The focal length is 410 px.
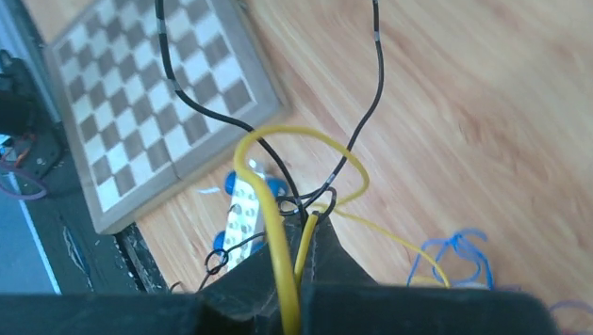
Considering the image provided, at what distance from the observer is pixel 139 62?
1.621ft

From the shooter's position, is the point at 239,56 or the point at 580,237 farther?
the point at 239,56

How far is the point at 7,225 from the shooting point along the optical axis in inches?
24.35

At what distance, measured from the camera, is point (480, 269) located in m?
0.322

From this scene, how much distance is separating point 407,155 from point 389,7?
0.145m

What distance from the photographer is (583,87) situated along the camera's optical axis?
0.990 ft

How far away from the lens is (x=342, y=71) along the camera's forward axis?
0.398 meters

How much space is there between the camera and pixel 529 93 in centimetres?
31.9

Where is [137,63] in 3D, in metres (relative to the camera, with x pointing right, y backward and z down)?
(-0.190, -0.495, -0.124)

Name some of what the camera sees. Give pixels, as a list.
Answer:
- yellow wire (275, 225)

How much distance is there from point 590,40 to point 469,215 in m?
0.166

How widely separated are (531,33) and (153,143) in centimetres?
39.4

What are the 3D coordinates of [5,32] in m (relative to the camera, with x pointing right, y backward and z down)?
(-0.467, -0.675, -0.217)

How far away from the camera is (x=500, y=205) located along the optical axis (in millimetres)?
321

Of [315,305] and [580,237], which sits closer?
[315,305]

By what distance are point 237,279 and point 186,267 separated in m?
0.402

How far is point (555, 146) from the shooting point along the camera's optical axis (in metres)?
0.307

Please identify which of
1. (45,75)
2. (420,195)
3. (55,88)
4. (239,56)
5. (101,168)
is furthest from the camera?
(45,75)
